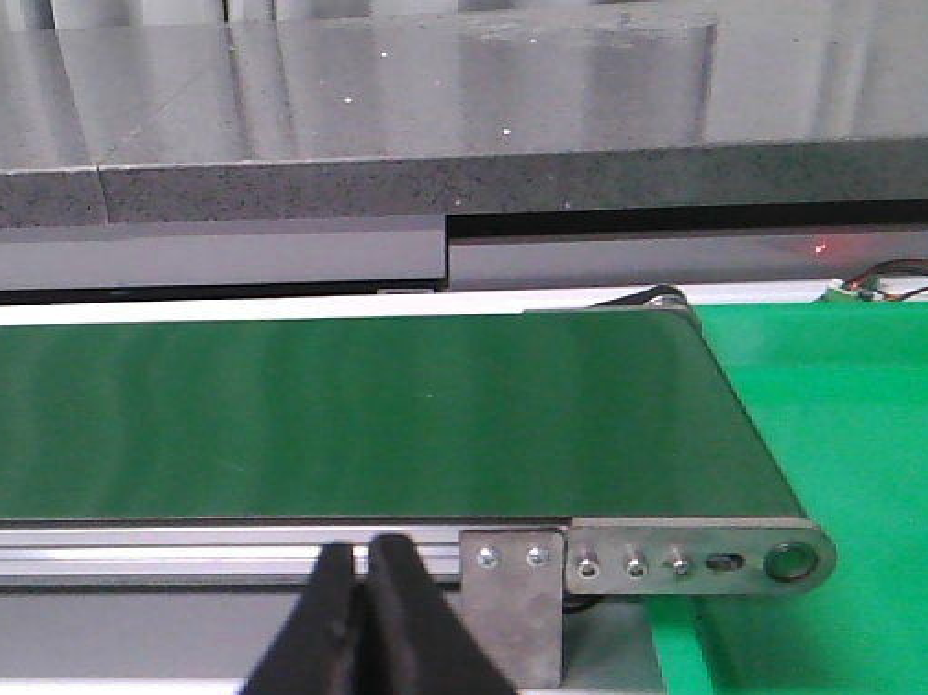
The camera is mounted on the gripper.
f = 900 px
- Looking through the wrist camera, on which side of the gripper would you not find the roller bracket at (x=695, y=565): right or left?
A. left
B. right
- A. left
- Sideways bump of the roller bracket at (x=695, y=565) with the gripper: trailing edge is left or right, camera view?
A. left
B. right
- A. left
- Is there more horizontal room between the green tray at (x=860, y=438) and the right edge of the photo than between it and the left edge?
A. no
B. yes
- A. no
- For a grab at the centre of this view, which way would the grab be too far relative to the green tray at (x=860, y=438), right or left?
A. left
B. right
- A. left
